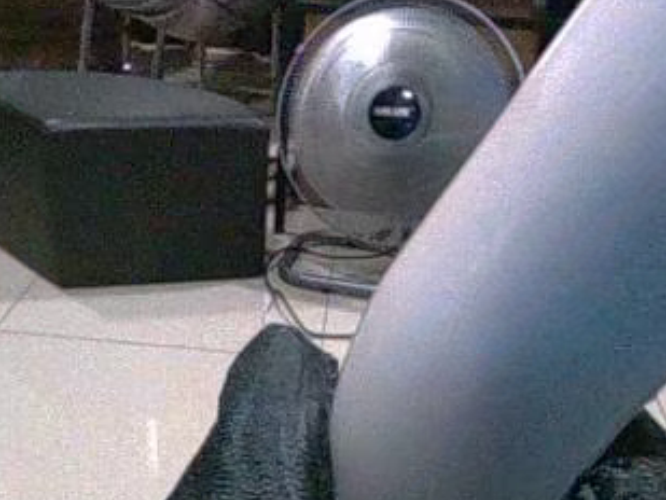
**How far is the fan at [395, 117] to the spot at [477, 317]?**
1.332m

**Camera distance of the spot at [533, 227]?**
0.061m

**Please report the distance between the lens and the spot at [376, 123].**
1.383m

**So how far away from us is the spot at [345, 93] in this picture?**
1.397m

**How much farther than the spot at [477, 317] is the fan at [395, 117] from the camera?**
1.312m

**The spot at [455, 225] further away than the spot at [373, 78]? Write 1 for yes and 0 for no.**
0

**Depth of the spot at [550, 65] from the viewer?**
0.065m

